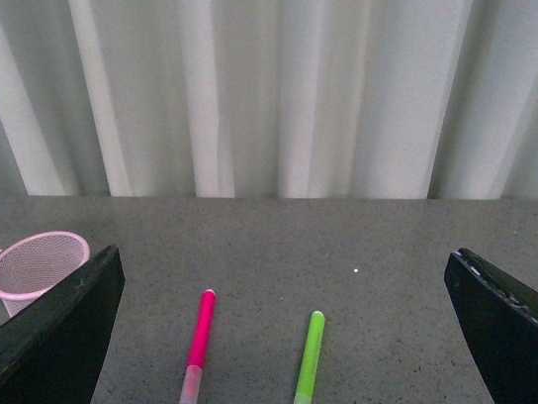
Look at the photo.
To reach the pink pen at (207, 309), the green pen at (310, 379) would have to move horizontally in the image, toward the left.
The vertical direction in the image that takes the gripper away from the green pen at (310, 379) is up.
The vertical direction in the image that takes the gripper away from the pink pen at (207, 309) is up.
